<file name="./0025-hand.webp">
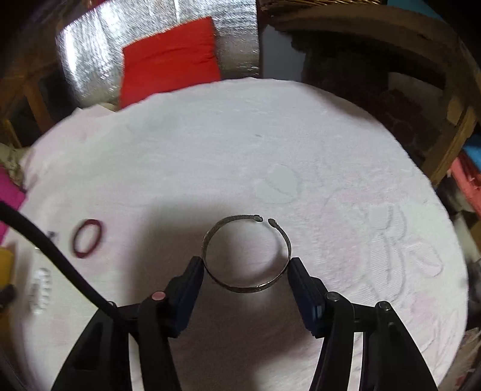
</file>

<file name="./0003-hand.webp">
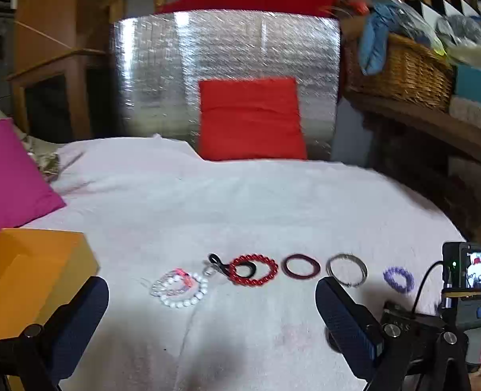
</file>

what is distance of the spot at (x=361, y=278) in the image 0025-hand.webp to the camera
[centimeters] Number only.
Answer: 11.8
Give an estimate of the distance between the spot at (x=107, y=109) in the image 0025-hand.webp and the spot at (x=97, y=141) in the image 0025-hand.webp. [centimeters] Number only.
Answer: 26.6
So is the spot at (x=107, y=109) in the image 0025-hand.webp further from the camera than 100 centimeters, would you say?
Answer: no
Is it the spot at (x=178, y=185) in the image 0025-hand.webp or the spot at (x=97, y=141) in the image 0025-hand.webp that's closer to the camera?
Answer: spot at (x=178, y=185) in the image 0025-hand.webp
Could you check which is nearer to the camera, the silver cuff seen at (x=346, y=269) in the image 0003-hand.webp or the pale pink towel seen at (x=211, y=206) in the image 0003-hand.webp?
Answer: silver cuff
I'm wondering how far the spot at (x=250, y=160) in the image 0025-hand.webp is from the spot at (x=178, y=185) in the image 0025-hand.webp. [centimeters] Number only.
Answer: 8.3
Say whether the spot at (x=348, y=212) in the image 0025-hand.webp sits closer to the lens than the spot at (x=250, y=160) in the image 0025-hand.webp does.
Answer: yes
